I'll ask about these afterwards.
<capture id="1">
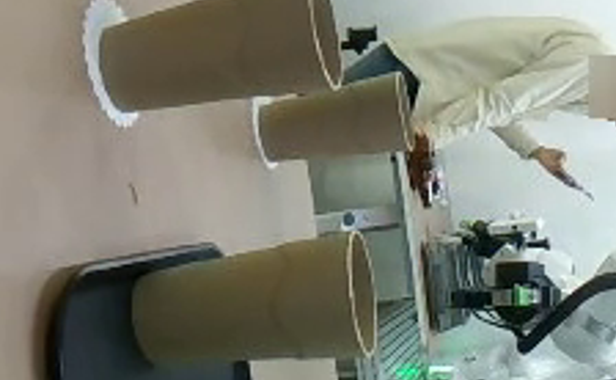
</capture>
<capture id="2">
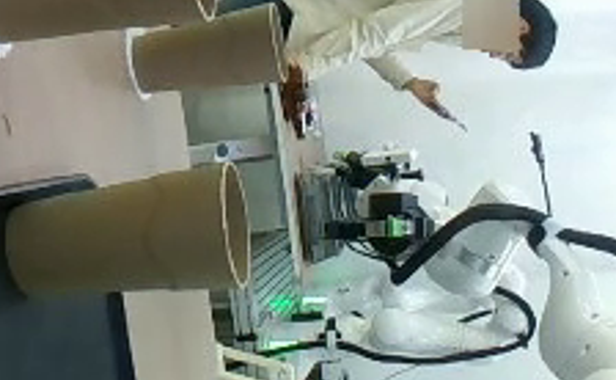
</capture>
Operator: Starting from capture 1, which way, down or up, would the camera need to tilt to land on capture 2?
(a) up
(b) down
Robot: (b) down
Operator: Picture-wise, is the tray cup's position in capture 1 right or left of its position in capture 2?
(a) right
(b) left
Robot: (a) right
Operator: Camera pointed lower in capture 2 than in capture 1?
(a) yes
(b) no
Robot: (a) yes
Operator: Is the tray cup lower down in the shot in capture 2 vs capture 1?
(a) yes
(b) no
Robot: (b) no
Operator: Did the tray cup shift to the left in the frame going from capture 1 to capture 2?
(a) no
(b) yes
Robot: (b) yes
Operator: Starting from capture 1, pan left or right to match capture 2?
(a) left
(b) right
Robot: (b) right
